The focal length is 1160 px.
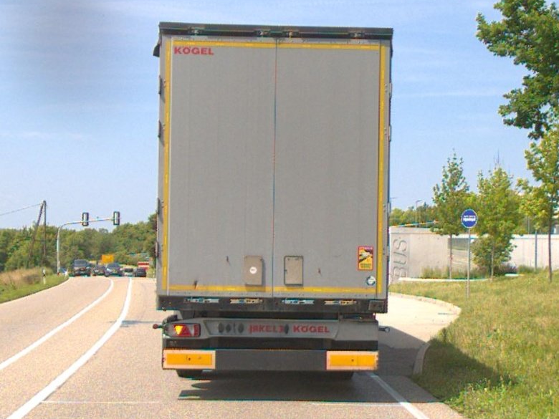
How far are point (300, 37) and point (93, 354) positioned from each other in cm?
795

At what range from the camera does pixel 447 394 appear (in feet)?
43.8

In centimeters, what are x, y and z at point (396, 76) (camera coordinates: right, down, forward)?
(124, -134, 1230)

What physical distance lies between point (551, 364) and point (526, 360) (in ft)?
1.49

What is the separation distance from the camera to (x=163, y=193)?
471 inches

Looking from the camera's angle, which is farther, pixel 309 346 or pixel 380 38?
pixel 309 346

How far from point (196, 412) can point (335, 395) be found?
80.1 inches

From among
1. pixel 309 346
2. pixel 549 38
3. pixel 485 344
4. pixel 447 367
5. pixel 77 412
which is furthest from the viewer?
pixel 549 38

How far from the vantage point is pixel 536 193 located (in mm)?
40784

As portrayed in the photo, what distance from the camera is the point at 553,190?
4073cm

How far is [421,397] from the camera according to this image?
43.1 ft

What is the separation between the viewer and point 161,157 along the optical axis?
39.1 ft

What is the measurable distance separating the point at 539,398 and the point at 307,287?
8.84 ft

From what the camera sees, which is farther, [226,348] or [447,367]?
[447,367]

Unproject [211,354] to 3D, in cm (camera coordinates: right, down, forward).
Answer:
(-73, 147, 1226)

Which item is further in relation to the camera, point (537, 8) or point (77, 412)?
point (537, 8)

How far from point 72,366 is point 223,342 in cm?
381

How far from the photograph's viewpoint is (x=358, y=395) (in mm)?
12925

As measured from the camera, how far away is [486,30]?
83.3ft

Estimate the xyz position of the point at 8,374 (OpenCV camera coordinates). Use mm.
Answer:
(-3583, 2084, 15206)

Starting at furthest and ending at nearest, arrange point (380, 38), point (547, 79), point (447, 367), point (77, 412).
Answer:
1. point (547, 79)
2. point (447, 367)
3. point (380, 38)
4. point (77, 412)

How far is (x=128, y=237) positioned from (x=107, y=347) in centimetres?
827

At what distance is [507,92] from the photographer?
982 inches
